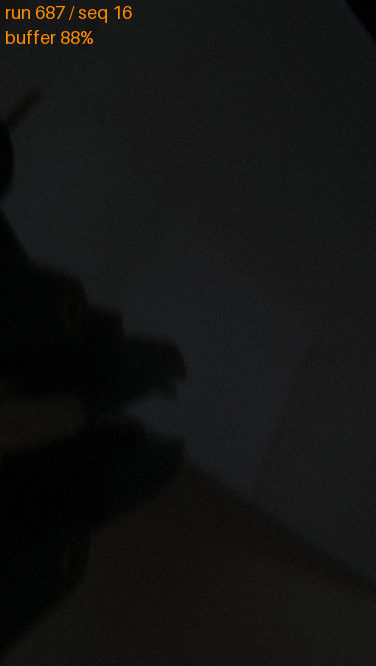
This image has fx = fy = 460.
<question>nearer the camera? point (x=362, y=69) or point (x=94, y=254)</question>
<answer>point (x=362, y=69)</answer>
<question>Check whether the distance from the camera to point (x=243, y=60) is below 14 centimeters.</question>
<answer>nope</answer>
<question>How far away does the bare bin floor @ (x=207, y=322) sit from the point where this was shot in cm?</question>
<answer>30.0</answer>
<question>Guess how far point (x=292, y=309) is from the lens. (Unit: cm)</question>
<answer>33.0</answer>
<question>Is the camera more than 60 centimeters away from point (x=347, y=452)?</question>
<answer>nope</answer>
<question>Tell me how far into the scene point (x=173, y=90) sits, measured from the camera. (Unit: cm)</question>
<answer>23.9</answer>
